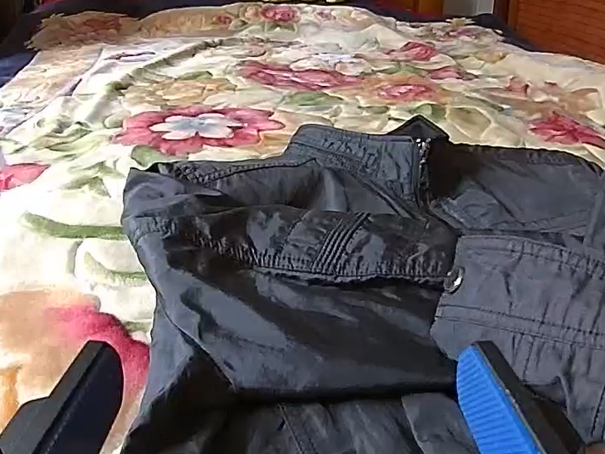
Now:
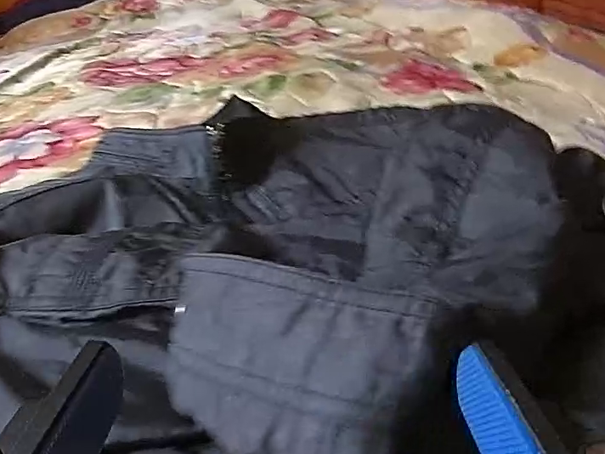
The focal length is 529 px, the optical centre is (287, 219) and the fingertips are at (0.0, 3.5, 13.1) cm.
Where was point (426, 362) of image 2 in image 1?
out of view
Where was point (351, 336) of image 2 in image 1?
out of view
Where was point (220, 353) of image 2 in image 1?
[516, 309]
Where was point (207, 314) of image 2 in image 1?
[502, 280]
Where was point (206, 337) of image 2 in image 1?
[502, 297]
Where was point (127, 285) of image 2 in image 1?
[378, 259]
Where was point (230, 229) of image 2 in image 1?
[448, 229]
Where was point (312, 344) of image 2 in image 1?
[597, 302]
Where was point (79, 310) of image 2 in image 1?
[330, 275]
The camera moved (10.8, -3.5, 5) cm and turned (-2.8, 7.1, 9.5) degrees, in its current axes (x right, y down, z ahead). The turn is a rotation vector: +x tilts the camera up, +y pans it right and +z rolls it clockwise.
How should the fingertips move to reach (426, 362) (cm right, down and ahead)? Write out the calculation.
Match in image 1: out of view, so can't triangulate
Depth by eye ≈ 15.3 cm
Right of the camera ≈ 4.2 cm
Down from the camera ≈ 4.3 cm
Offset = (right, down, depth) - fingertips = (4.2, 4.3, 15.3) - (0.0, 3.5, 13.1) = (4.2, 0.8, 2.2) cm
Between the fingers? no
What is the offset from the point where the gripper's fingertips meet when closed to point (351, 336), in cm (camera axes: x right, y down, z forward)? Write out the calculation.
Match in image 1: out of view, so can't triangulate
Depth by eye ≈ 16.6 cm
Right of the camera = (x - centre x) × depth / focal length = (351 - 287) × 16.6 / 529 = 2.0 cm
Down from the camera = (y - centre y) × depth / focal length = (336 - 219) × 16.6 / 529 = 3.7 cm
Offset = (right, down, depth) - fingertips = (2.0, 3.7, 16.6) - (0.0, 3.5, 13.1) = (2.0, 0.2, 3.5) cm
Between the fingers? no
